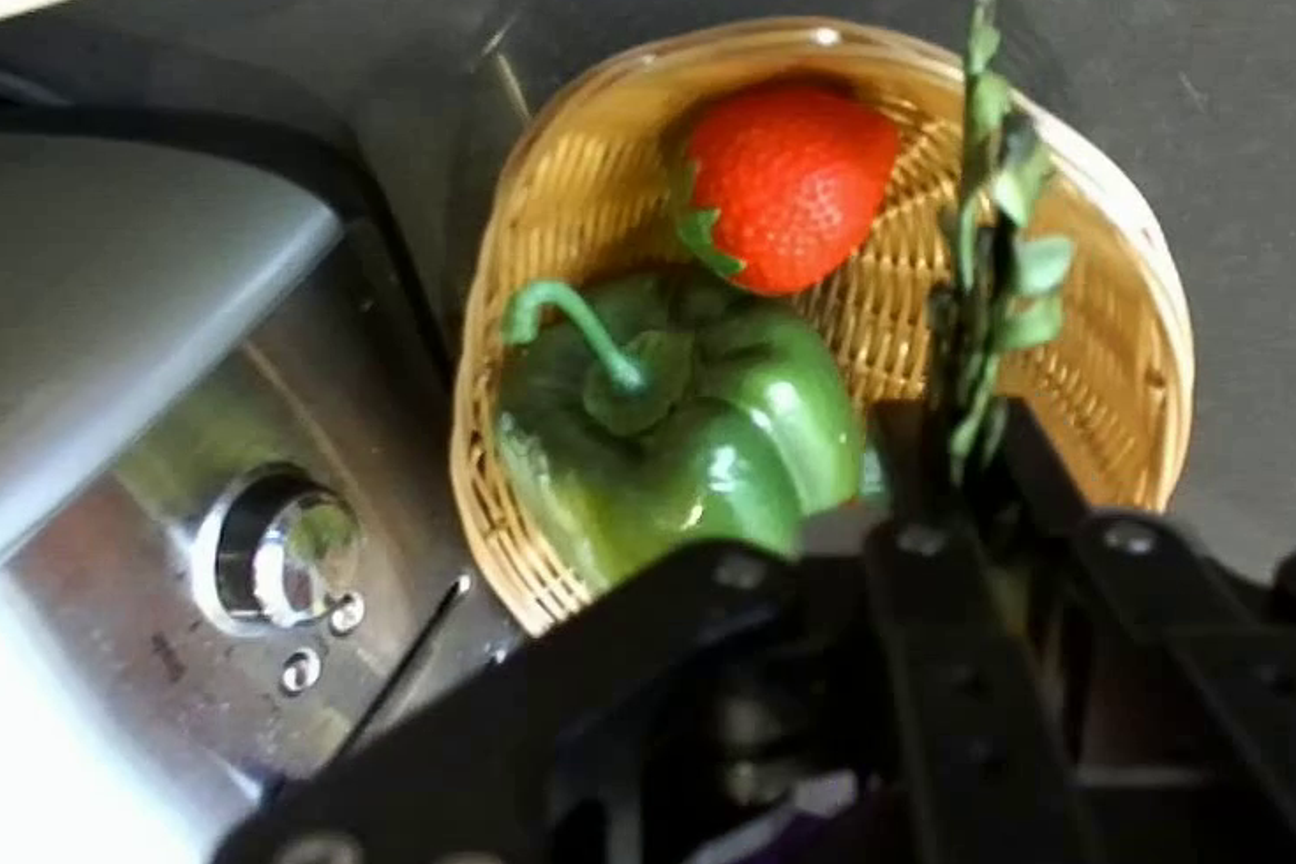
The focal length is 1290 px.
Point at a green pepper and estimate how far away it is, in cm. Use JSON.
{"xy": [681, 436], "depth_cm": 28.0}
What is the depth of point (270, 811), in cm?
9.0
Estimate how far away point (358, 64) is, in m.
0.340
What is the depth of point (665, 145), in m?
0.309
